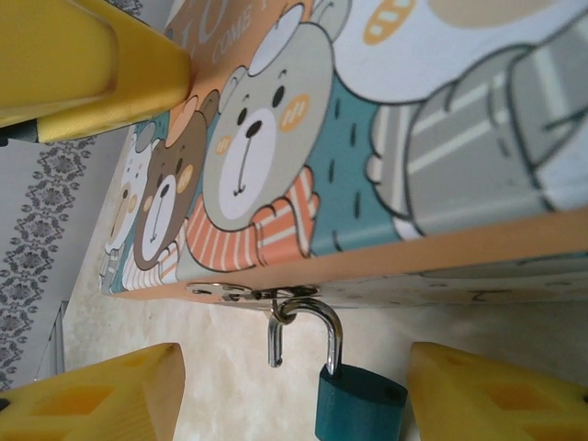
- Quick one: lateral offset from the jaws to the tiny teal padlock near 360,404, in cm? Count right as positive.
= 1.7
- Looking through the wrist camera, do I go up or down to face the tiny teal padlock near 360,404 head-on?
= down
